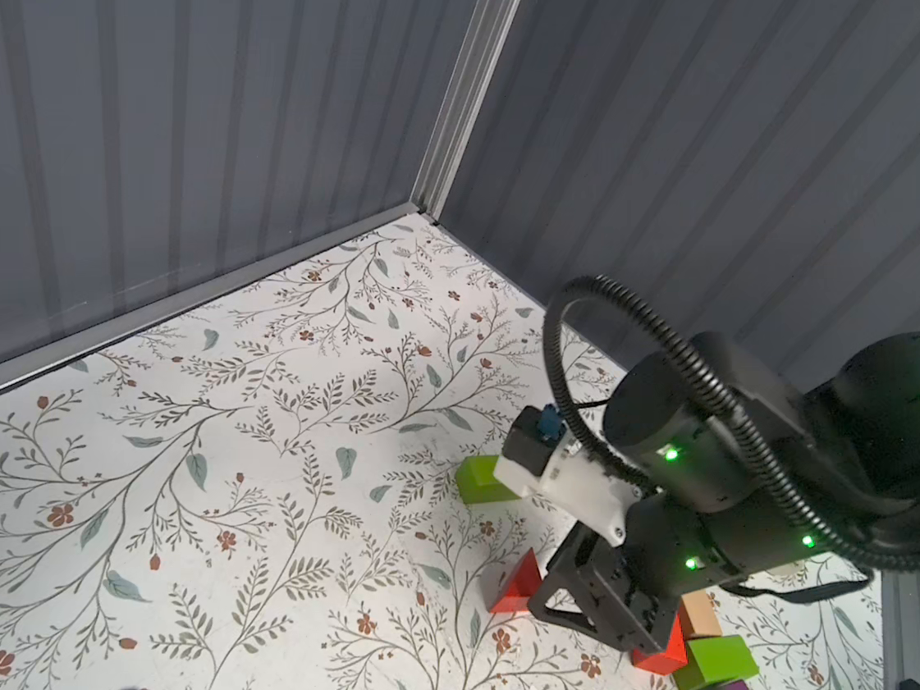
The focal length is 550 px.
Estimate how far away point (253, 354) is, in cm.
51.0
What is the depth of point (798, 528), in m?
0.264
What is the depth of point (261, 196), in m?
0.567
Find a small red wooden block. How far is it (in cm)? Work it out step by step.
Position in the image: (524, 582)
Edges: (506, 612), (537, 561)
Apparent span = sqrt((537 - 506)**2 + (612 - 561)**2) = 60 px
Actual span ~ 4.4 cm
Depth = focal length * actual span / apparent span = 550 * 4.4 / 60 = 40.3 cm
